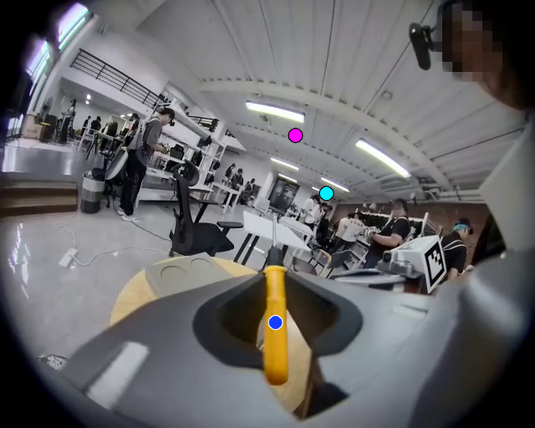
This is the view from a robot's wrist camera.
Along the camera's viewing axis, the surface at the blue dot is 0.08 metres out.
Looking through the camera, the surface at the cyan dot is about 4.97 metres away.
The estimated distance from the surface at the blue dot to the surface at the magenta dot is 3.89 metres.
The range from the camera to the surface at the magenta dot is 3.18 metres.
